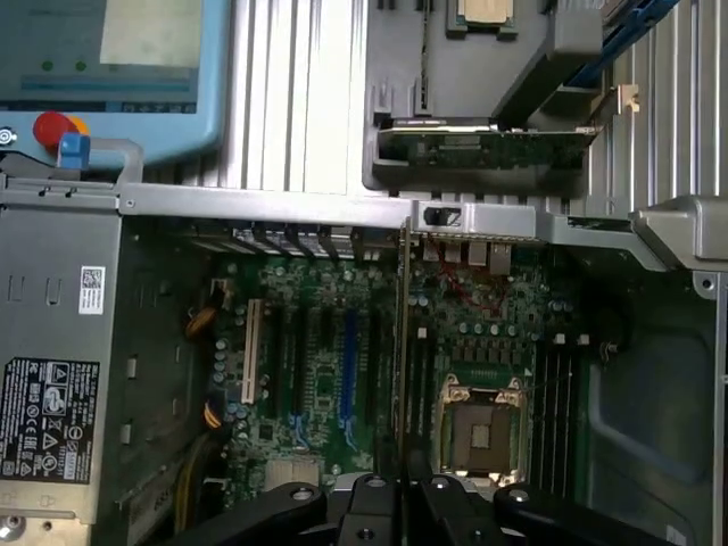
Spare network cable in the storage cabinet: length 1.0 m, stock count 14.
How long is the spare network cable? 1.0 m
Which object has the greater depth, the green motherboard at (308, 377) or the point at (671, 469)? green motherboard at (308, 377)
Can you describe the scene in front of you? You are looking down into an open computer case with a green motherboard inside, and your black gripper is at the bottom edge. A metal power supply is on the left, and a grey tray holding computer parts is above the case. A light blue device with a screen and a red button sits at the top left, on a ridged metallic surface.
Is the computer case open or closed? Open
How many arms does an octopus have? An octopus has eight arms.
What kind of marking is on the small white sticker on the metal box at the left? It has a square black-and-white matrix code printed on it.
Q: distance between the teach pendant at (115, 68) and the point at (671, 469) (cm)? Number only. 51.7
